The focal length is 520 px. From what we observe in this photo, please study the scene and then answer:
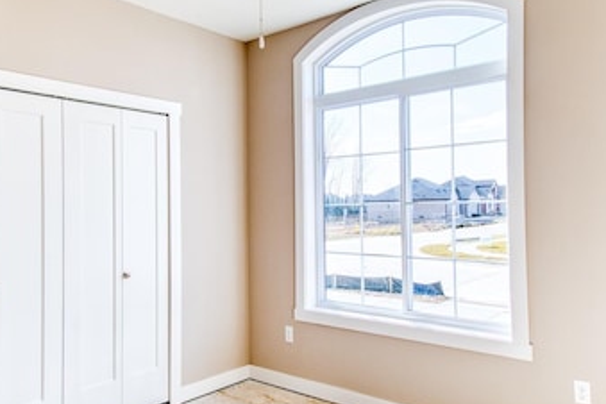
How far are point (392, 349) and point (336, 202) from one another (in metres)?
1.08

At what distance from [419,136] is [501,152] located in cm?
55

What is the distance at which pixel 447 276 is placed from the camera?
3.14 meters

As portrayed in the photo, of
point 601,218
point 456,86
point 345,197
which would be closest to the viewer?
point 601,218

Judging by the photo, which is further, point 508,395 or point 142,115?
point 142,115

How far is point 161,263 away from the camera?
11.4 feet

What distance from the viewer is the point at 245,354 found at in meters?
4.06

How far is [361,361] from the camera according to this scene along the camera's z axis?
3409 mm

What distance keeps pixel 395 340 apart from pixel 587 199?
139 centimetres

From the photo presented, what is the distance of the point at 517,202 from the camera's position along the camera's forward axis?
9.00ft

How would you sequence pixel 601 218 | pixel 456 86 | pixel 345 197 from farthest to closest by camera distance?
pixel 345 197, pixel 456 86, pixel 601 218

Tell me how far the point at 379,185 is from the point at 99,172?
1.80m

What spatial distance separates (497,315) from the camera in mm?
2928

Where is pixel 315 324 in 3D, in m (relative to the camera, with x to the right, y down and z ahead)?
(0.09, 0.87, 3.67)

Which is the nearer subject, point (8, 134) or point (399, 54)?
point (8, 134)

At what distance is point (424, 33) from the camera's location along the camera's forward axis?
10.7 ft

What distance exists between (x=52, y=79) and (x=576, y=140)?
9.27 feet

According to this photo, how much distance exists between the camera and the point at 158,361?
3.43 meters

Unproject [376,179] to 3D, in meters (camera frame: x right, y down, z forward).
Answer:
(0.50, -0.15, 3.52)

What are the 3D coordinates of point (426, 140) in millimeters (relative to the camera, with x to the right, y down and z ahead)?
(779, -388, 3261)

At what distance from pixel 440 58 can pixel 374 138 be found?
0.67 metres

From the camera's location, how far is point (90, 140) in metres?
3.10
